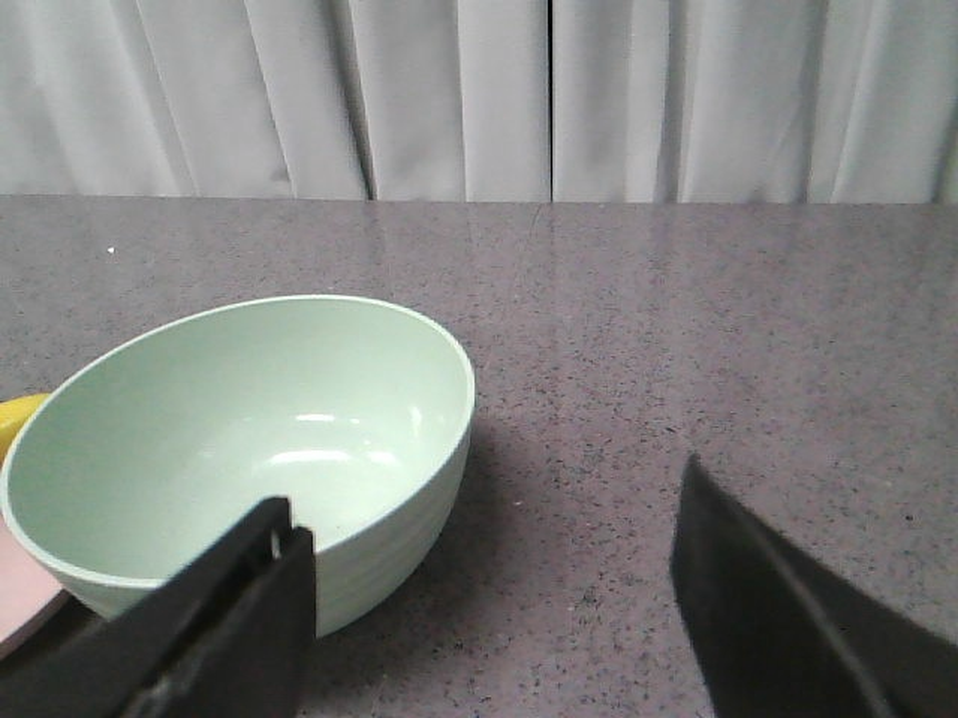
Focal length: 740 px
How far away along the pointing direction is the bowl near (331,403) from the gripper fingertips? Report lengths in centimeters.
The bowl near (331,403) is 28.3 cm ahead.
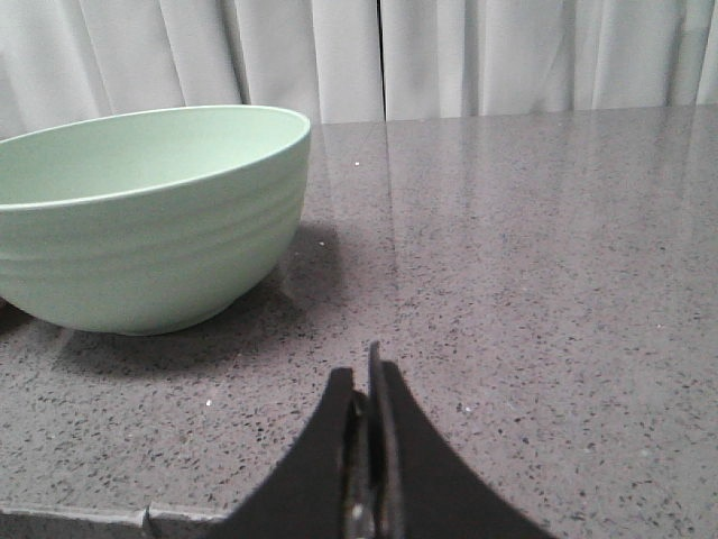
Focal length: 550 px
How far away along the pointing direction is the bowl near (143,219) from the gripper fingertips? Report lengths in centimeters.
The bowl near (143,219) is 11.8 cm ahead.
